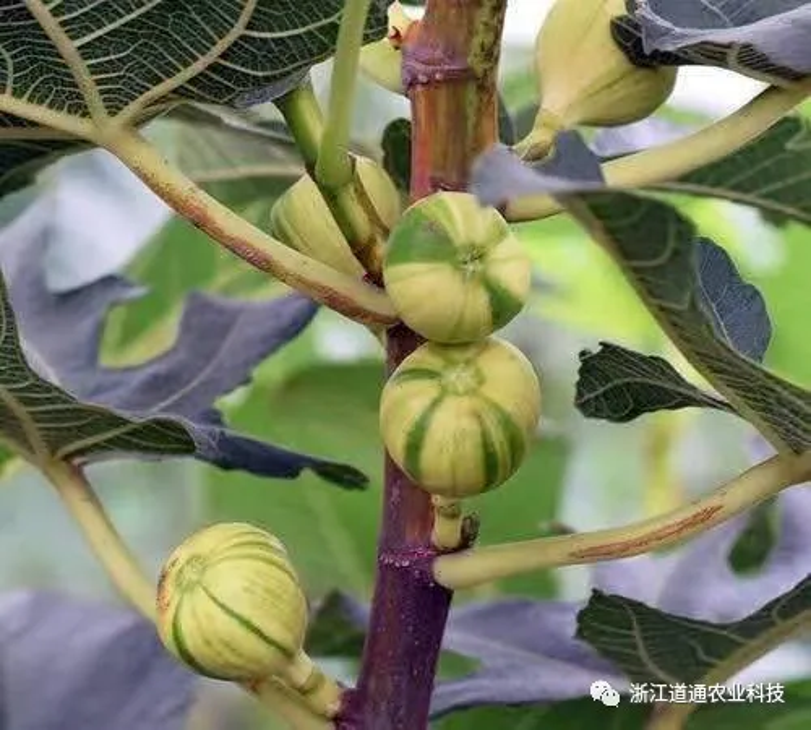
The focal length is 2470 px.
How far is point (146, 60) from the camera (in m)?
0.580
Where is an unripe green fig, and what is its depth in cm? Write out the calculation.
Position in the image: (461, 416)
Edges: (399, 466), (527, 360)
Apparent span = sqrt((527 - 399)**2 + (466 - 360)**2) = 166 px
Actual span ~ 3.6 cm
Distance from the camera = focal length * actual span / apparent span = 2470 * 3.6 / 166 = 53.6 cm
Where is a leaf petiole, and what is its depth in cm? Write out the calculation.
Position in the image: (102, 536)
Edges: (54, 461), (154, 618)
Apparent span = sqrt((154 - 54)**2 + (618 - 461)**2) = 186 px
Actual span ~ 5.0 cm
Distance from the camera = focal length * actual span / apparent span = 2470 * 5.0 / 186 = 66.4 cm
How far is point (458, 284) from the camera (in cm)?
52.1
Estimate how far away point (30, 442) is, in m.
0.665
